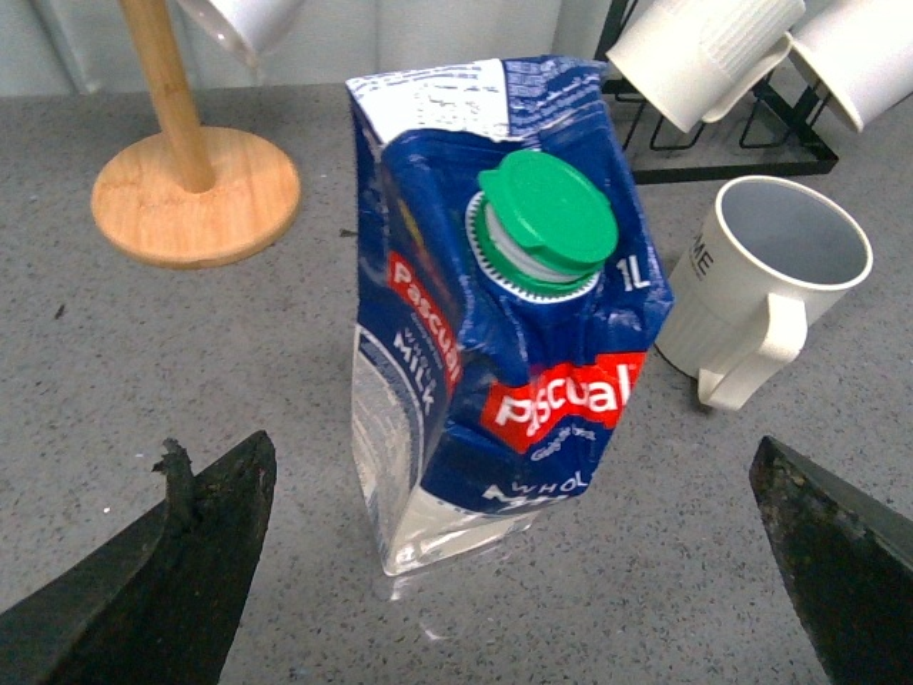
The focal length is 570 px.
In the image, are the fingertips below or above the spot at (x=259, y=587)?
above
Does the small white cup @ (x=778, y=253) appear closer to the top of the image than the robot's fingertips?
yes
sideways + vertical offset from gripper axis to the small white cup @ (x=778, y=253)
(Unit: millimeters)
181 right / 50 down
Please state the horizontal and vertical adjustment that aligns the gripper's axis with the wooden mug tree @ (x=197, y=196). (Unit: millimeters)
176 left / 29 down
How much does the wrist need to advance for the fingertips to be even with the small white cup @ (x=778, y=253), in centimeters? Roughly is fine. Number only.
24
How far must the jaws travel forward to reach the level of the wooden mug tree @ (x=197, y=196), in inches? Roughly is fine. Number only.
11
